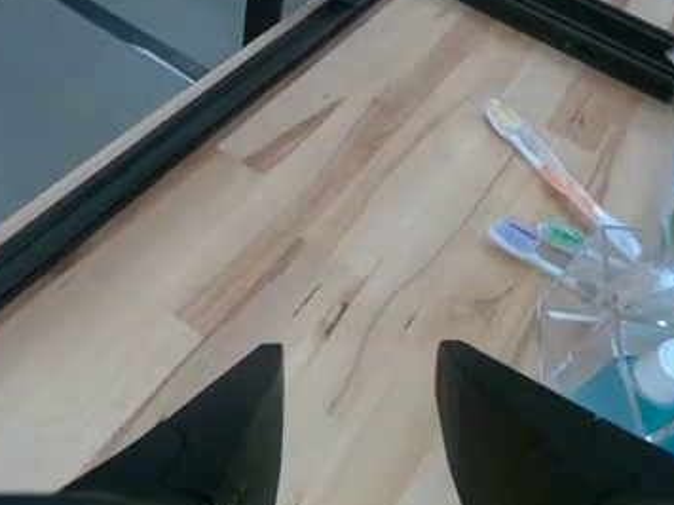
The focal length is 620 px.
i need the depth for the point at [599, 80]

53.6 cm

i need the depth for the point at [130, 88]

161.3 cm

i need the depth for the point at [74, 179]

36.4 cm

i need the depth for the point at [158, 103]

159.2 cm

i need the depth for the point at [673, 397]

28.3 cm

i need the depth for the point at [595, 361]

36.3 cm

